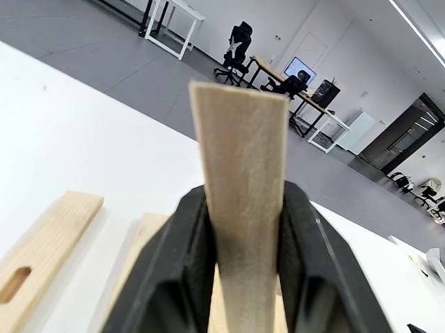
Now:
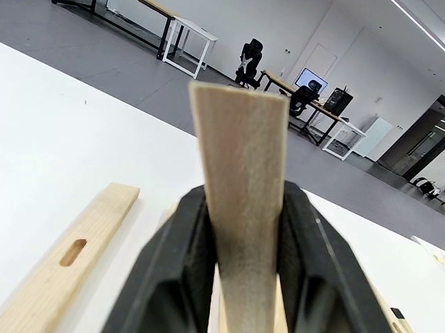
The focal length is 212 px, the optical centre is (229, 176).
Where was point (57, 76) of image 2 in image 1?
[14, 57]
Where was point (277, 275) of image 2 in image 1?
on the gripper
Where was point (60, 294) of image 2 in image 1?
out of view
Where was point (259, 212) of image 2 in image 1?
moved
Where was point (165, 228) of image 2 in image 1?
on the gripper
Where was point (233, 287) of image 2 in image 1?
on the gripper
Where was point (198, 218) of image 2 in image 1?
on the gripper
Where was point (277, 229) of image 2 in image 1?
on the gripper
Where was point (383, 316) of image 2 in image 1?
on the gripper
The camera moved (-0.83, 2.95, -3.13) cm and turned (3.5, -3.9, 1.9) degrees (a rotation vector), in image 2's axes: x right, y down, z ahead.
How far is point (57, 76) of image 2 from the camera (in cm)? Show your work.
Match in image 1: (14, 57)
Lens distortion: too large to triangulate
Depth by eye ≈ 45.3 cm
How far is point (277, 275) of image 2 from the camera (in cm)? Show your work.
Match in image 1: it moves with the camera, so can't triangulate
Depth by eye ≈ 7.8 cm
